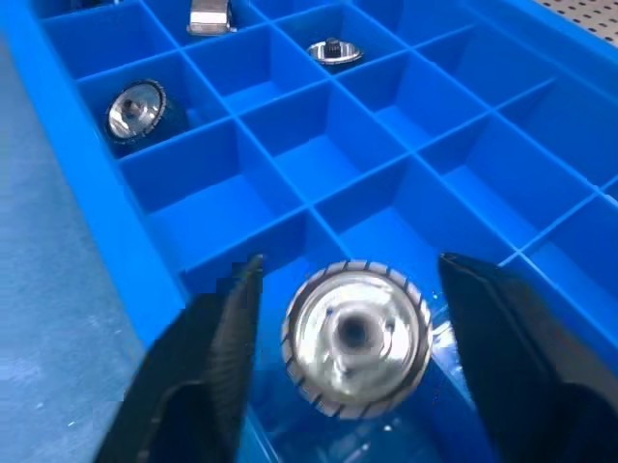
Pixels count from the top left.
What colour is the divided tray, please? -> Bright blue
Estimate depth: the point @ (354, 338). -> 9.4 centimetres.
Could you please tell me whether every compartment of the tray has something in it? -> No, many of the compartments are empty.
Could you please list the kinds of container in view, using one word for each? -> Tray
